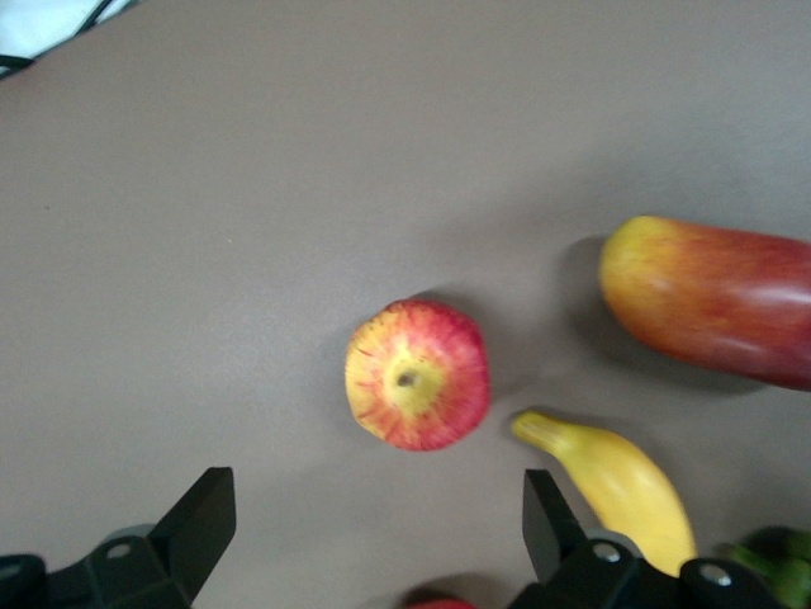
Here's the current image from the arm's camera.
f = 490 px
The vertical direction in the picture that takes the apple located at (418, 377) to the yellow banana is down.
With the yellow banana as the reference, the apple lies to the left in the picture.
